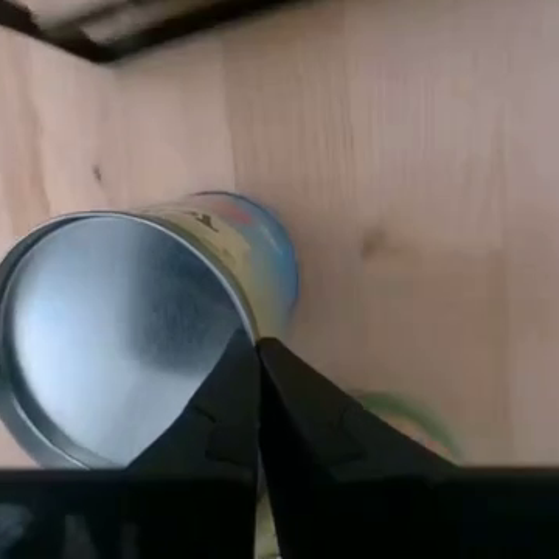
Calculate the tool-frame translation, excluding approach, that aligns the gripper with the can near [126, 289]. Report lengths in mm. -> left 30mm, up 14mm
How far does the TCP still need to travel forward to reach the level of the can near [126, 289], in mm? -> approx. 8mm
